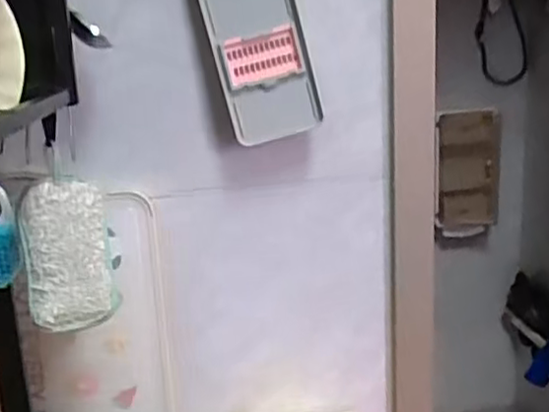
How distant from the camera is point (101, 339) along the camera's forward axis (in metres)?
0.78

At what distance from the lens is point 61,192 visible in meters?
0.61

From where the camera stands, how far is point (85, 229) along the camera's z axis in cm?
62.1

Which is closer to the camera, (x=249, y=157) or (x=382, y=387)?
(x=249, y=157)

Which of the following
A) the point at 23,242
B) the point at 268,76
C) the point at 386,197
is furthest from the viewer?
the point at 386,197

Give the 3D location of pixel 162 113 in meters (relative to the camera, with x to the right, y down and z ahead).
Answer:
(-0.136, -0.111, 0.819)

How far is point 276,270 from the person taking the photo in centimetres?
83.2

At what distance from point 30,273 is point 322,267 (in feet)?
1.19

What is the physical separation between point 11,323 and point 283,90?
1.247 feet

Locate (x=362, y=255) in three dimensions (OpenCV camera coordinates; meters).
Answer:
(0.110, 0.063, 0.850)

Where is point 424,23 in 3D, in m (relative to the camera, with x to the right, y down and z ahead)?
(0.172, -0.209, 0.773)

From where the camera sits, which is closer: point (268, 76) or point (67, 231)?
point (67, 231)

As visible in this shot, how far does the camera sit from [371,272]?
2.816 ft

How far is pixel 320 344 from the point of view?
2.847 ft

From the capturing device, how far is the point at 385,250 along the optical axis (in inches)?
33.77

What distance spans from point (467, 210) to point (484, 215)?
8.6 centimetres

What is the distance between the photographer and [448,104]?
6.191ft

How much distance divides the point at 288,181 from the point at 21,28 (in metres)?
0.34

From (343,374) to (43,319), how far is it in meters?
0.42

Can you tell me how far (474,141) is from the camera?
6.438ft

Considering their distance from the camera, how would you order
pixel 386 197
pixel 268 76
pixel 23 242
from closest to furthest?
pixel 23 242 < pixel 268 76 < pixel 386 197

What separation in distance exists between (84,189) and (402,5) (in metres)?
0.40

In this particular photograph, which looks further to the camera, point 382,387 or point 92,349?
point 382,387
